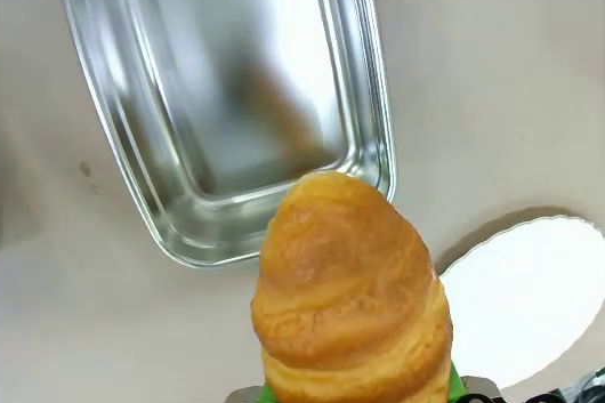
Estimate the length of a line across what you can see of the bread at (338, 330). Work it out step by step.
True span ≈ 4.9 cm
Edges: (262, 349), (447, 304)
Span in the image = √((447 − 262)² + (349 − 304)²) = 190 px
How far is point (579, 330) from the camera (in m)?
0.385
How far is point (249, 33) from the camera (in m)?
0.195
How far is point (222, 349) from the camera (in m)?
0.328
